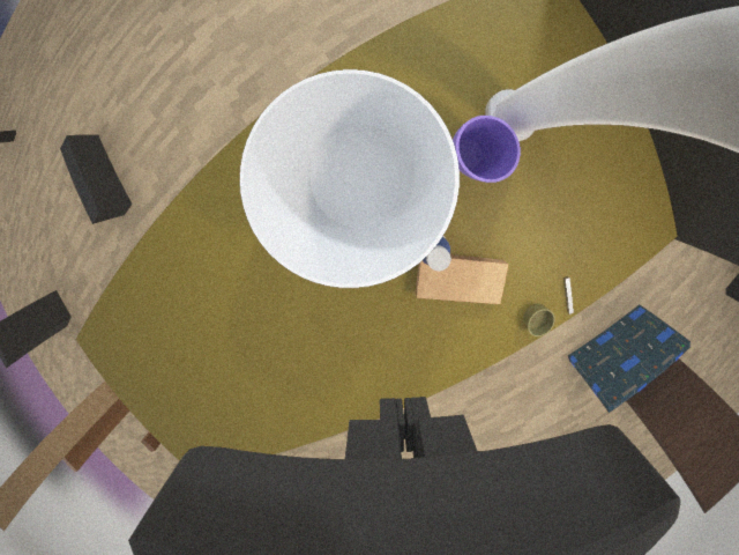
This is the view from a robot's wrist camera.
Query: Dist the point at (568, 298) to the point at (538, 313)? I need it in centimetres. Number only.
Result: 7
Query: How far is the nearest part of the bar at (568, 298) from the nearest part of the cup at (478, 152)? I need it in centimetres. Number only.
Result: 27
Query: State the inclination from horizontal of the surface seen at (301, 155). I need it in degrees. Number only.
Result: 76
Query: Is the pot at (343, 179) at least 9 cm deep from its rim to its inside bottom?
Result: Yep
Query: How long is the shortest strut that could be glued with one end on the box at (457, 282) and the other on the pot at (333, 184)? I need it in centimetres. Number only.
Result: 6
